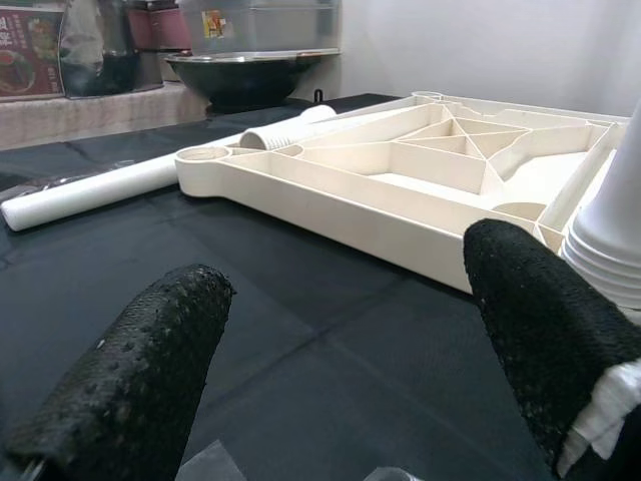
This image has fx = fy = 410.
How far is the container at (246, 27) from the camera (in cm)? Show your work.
Physical size ≈ 37.4 cm
Endpoints: (187, 27), (338, 27)
Size in the image = 338 - 187 = 151 px
Depth = focal length · physical size / size in the image = 410 · 37.4 / 151 = 101.5 cm
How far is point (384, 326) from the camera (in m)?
0.235
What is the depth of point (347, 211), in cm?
29.4
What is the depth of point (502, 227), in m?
0.092
